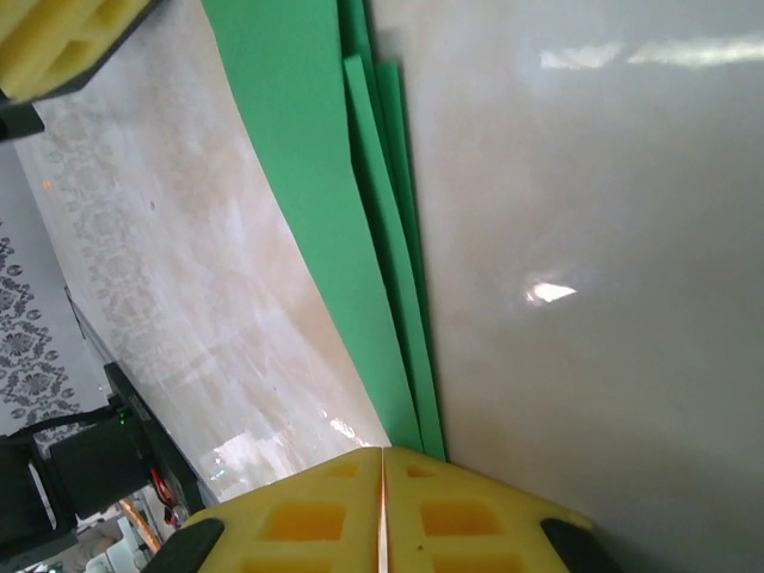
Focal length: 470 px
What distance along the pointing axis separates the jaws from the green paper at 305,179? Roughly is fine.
12 mm

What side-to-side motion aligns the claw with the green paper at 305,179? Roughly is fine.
Left 14 mm

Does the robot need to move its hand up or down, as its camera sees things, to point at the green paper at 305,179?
Up

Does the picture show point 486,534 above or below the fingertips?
Below

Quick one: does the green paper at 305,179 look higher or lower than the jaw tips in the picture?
Higher

